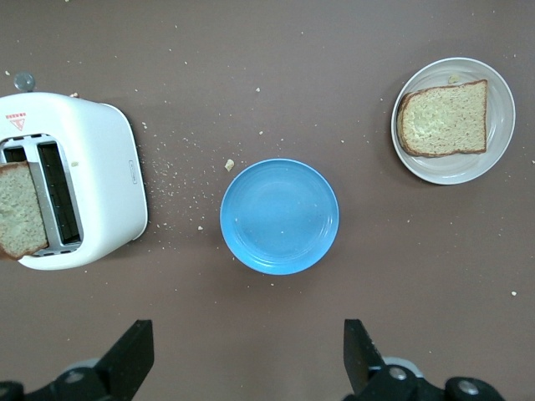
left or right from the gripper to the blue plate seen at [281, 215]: right
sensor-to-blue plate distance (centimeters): 55.7
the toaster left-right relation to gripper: left
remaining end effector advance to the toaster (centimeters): 24.3
